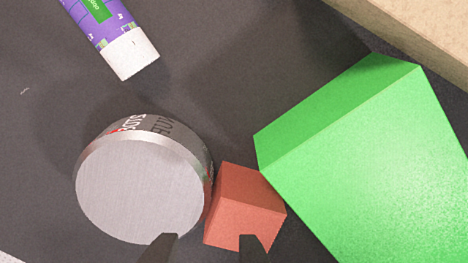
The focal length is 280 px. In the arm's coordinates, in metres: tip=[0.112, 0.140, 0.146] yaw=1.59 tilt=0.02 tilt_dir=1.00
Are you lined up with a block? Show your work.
Block: pixel (243, 208)
Where the gripper would land: (216, 158)
Offset right in the image ~ 0.018 m
Offset up in the image ~ -0.008 m
Image right, in the arm's axes = (cos(yaw), sin(yaw)) = (cos(1.59), sin(1.59)) = (-0.019, 1.000)
Image up, in the arm's axes = (-sin(yaw), cos(yaw)) = (-1.000, -0.019)
Move = offset right * image right + offset up * image up = 0.018 * (-0.019, 1.000) + (-0.008) * (-1.000, -0.019) = (0.008, 0.018) m
New position = tip + move = (0.112, 0.140) + (0.008, 0.018) = (0.120, 0.158) m
Length of the move = sqrt(0.008**2 + 0.018**2) = 0.01970 m
Lined up (within 0.02 m)? 0.01970 < 0.02, so yes
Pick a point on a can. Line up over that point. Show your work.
Can: pixel (145, 179)
Where the gripper would land: (216, 158)
Offset right in the image ~ -0.040 m
Offset up in the image ~ 0.005 m (as if seen from straight overhead; perspective puts the point's pixel below the landing spot)
Image right, in the arm's axes = (cos(yaw), sin(yaw)) = (cos(1.59), sin(1.59)) = (-0.019, 1.000)
Image up, in the arm's axes = (-sin(yaw), cos(yaw)) = (-1.000, -0.019)
Move = offset right * image right + offset up * image up = -0.040 * (-0.019, 1.000) + 0.005 * (-1.000, -0.019) = (-0.004, -0.040) m
New position = tip + move = (0.112, 0.140) + (-0.004, -0.040) = (0.108, 0.100) m
Length of the move = sqrt((-0.004)**2 + (-0.040)**2) = 0.040 m
Lined up already (within 0.02 m)? 0.040 >= 0.02, so no
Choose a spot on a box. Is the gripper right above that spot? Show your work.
Box: pixel (373, 166)
Where the gripper would land: (216, 158)
Offset right in the image ~ 0.085 m
Offset up in the image ~ 0.022 m (as if seen from straight overhead; perspective puts the point's pixel below the landing spot)
Image right, in the arm's axes = (cos(yaw), sin(yaw)) = (cos(1.59), sin(1.59)) = (-0.019, 1.000)
Image up, in the arm's axes = (-sin(yaw), cos(yaw)) = (-1.000, -0.019)
Move = offset right * image right + offset up * image up = 0.085 * (-0.019, 1.000) + 0.022 * (-1.000, -0.019) = (-0.024, 0.085) m
New position = tip + move = (0.112, 0.140) + (-0.024, 0.085) = (0.088, 0.225) m
Length of the move = sqrt((-0.024)**2 + 0.085**2) = 0.088 m
Lined up (within 0.02 m)? 0.088 >= 0.02, so no
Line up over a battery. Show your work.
Battery: pixel (113, 34)
Where the gripper would land: (216, 158)
Offset right in the image ~ -0.050 m
Offset up in the image ~ 0.085 m
Image right, in the arm's axes = (cos(yaw), sin(yaw)) = (cos(1.59), sin(1.59)) = (-0.019, 1.000)
Image up, in the arm's axes = (-sin(yaw), cos(yaw)) = (-1.000, -0.019)
Move = offset right * image right + offset up * image up = -0.050 * (-0.019, 1.000) + 0.085 * (-1.000, -0.019) = (-0.084, -0.052) m
New position = tip + move = (0.112, 0.140) + (-0.084, -0.052) = (0.028, 0.088) m
Length of the move = sqrt((-0.084)**2 + (-0.052)**2) = 0.099 m
Lined up already (within 0.02 m)? 0.099 >= 0.02, so no
